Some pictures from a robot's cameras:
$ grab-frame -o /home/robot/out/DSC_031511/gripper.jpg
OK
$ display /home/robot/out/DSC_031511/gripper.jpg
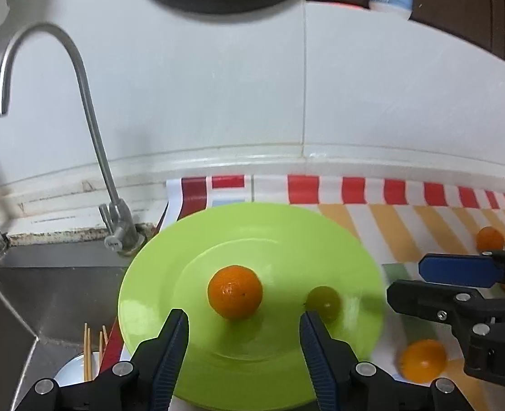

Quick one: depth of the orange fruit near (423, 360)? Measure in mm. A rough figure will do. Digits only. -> 140
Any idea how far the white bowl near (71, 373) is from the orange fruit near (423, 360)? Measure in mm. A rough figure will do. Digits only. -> 276
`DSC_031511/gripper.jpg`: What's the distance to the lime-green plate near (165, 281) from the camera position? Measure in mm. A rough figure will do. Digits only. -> 231
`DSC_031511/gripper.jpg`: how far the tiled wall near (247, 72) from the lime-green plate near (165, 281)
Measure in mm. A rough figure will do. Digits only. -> 247
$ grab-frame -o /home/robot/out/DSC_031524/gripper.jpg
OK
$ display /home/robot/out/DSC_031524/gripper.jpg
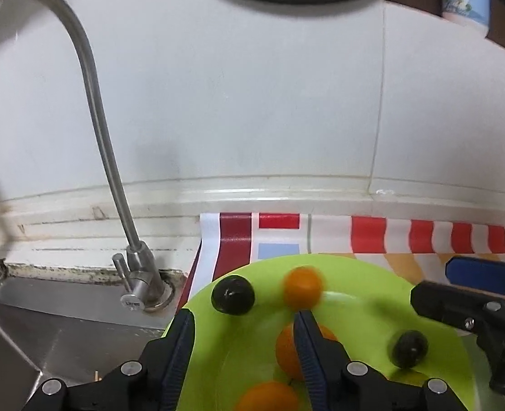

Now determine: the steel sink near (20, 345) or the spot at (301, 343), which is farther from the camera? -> steel sink near (20, 345)
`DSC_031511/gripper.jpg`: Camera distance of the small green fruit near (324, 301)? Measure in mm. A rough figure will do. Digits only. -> 193
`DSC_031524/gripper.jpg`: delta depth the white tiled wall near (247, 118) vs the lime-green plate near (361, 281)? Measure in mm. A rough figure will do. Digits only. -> 44
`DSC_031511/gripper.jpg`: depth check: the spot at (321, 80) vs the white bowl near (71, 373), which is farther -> spot at (321, 80)
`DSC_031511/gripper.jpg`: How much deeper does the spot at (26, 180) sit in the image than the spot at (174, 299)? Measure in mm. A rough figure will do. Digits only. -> 137
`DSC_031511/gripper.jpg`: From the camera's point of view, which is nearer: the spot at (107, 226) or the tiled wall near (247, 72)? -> spot at (107, 226)
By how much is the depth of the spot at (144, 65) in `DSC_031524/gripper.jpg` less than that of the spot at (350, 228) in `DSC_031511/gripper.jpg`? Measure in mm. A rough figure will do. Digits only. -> 77
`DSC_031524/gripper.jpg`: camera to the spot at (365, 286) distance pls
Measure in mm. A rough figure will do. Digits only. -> 207
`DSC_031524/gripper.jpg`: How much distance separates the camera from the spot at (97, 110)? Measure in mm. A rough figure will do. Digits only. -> 154
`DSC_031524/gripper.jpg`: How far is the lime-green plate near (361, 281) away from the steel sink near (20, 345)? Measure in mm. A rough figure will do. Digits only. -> 343
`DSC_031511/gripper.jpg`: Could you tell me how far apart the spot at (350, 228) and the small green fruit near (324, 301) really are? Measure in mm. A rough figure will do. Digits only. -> 134
